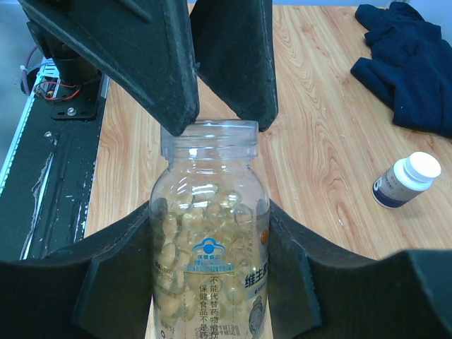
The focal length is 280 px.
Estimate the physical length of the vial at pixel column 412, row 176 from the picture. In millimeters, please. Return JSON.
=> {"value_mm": 95}
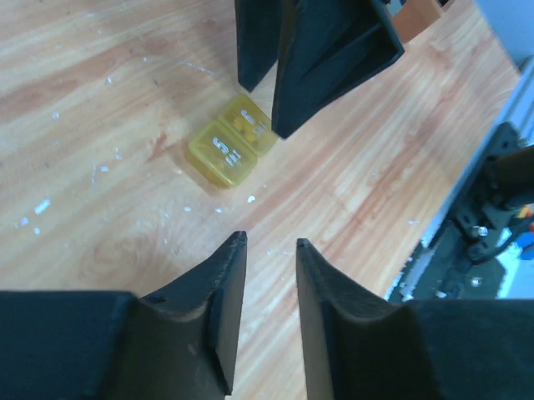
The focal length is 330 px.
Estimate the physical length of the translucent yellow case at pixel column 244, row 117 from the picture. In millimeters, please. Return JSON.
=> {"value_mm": 40}
